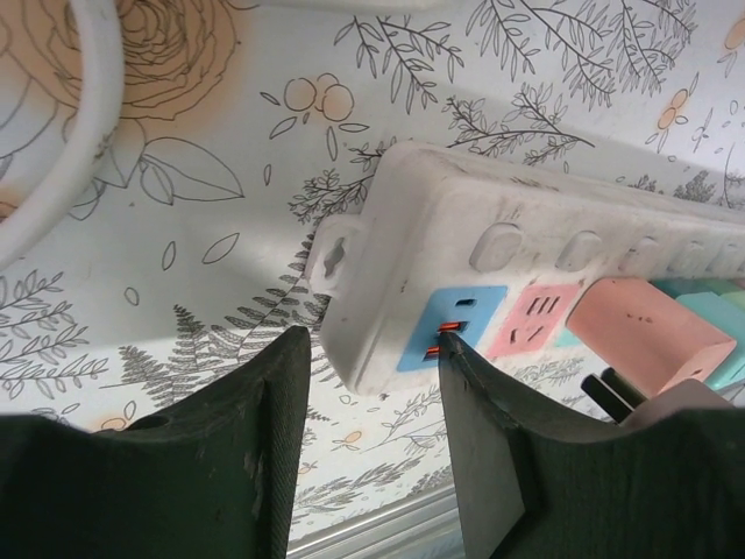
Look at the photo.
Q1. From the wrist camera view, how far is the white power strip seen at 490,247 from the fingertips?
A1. 1.9 in

